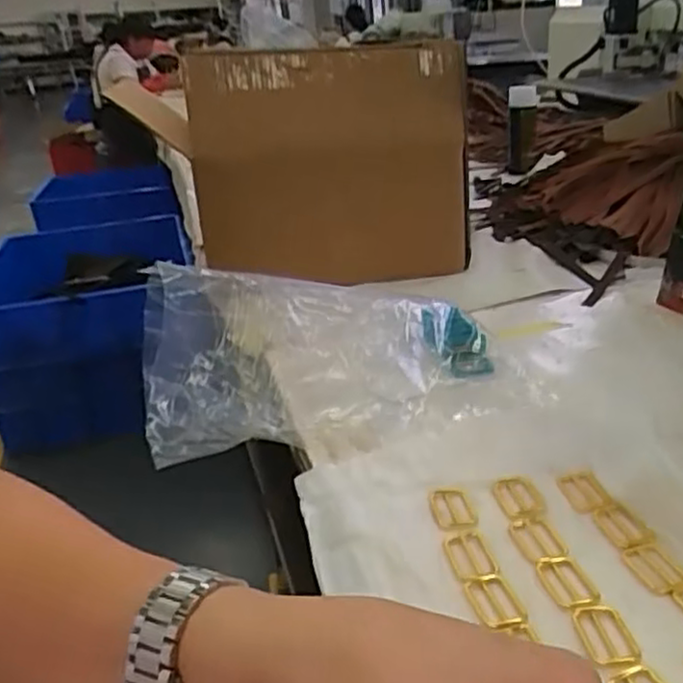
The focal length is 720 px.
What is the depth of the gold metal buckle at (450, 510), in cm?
54.8
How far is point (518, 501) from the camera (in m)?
0.556
